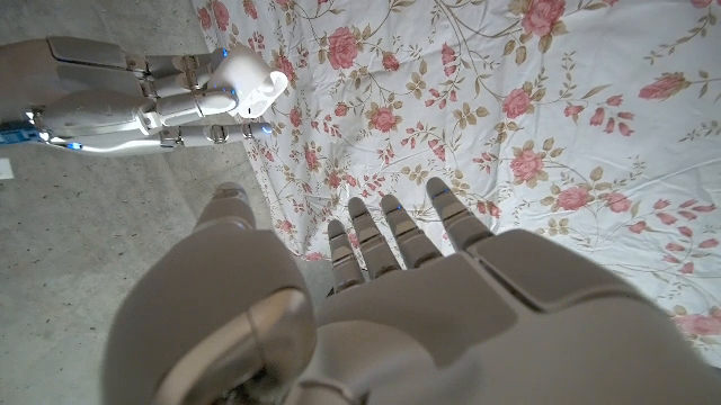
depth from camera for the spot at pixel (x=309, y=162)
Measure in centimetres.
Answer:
82.3 cm, roughly.
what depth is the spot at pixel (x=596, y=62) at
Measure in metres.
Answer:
Maybe 0.402 m.
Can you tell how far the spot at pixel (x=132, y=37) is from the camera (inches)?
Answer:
Around 27.8 in.
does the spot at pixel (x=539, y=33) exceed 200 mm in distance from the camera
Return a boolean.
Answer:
True
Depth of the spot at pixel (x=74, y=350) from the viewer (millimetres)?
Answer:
Its depth is about 668 mm.
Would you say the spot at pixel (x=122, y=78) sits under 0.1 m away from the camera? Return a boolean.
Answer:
False
